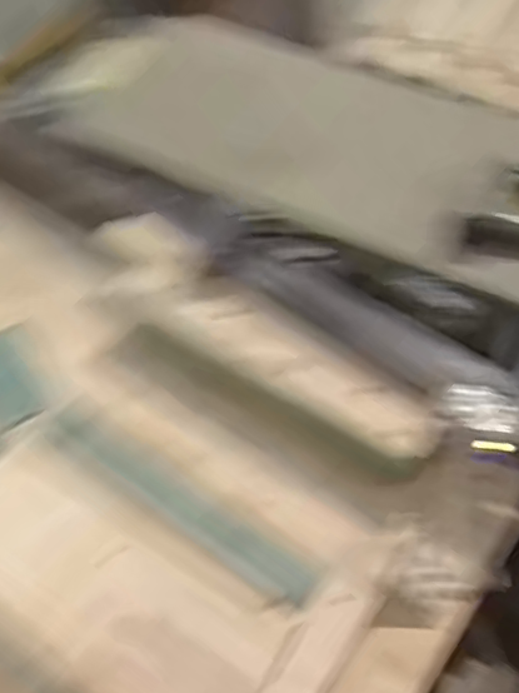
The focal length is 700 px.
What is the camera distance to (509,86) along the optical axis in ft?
3.170

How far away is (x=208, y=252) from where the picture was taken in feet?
2.692

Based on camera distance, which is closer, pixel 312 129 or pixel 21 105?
pixel 312 129

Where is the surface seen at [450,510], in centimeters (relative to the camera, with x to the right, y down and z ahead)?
(20.7, 17.8, 73.1)

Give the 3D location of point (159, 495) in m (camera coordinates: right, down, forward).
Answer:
(-0.106, 0.159, 0.742)

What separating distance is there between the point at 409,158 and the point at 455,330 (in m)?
0.208

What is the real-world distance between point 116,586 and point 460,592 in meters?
0.349

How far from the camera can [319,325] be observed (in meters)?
0.777

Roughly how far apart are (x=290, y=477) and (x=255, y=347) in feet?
0.496

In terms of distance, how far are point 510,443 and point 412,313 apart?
0.662 ft

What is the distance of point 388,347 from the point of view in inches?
29.52

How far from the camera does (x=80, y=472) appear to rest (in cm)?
77.4

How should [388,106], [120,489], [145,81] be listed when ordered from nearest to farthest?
1. [120,489]
2. [388,106]
3. [145,81]

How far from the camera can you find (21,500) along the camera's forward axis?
77.3cm

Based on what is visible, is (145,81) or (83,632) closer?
(83,632)

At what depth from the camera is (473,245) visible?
0.753 metres

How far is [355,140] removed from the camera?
0.853m

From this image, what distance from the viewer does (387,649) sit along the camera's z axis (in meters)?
0.666

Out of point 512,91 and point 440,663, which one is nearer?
point 440,663

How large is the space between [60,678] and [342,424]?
0.365 m

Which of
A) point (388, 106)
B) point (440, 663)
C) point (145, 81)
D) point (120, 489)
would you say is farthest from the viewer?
point (145, 81)

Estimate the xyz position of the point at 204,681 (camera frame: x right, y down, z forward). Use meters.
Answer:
(-0.052, 0.315, 0.644)

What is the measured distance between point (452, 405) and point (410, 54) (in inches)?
23.40
